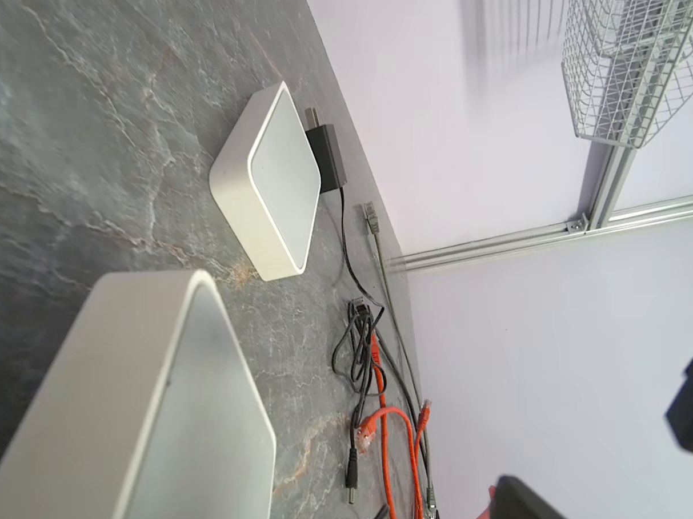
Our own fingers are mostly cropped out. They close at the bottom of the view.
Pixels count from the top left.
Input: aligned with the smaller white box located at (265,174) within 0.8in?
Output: no
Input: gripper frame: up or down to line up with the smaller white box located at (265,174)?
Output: In the gripper frame, pointing straight at the smaller white box located at (265,174) requires the gripper to move up.
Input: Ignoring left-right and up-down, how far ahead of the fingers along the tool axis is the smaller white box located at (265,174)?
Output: To be level with the smaller white box located at (265,174), the gripper must still advance 5.3in.
